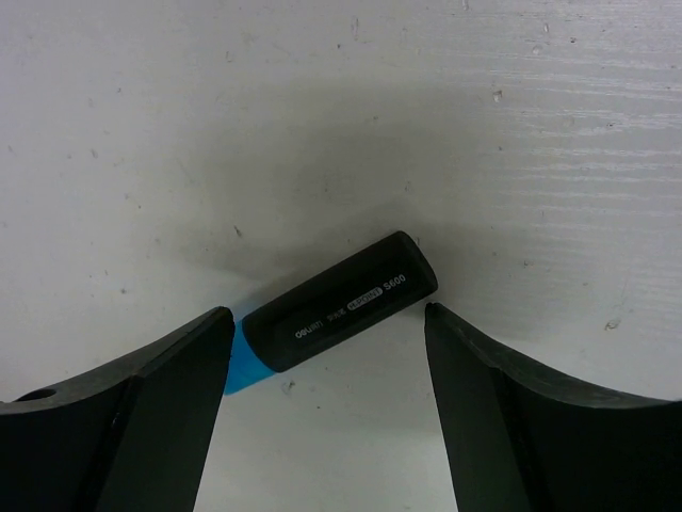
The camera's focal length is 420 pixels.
Relative to the TCP, is the blue cap @ 245,369 off to the right? (Y/N)
N

